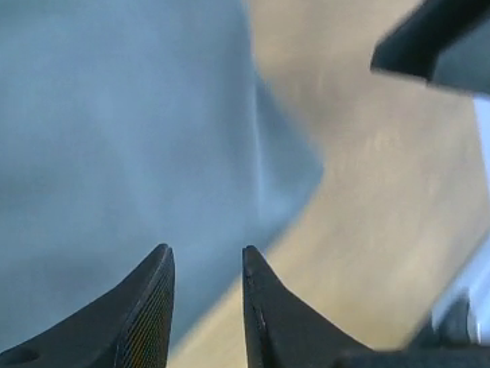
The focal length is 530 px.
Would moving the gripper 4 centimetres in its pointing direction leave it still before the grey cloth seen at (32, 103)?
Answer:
yes
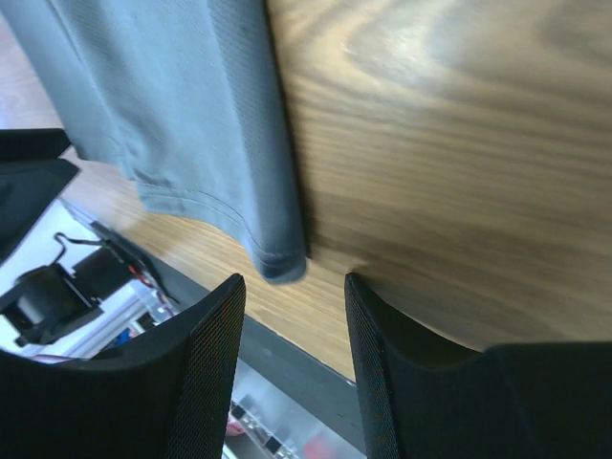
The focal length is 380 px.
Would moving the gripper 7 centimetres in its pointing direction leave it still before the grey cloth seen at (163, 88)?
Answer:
no
